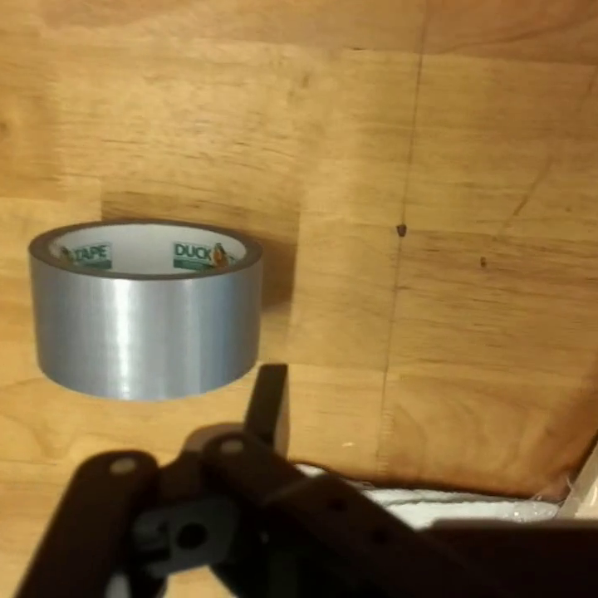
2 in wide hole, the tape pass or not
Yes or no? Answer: no
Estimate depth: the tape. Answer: 8.3 in
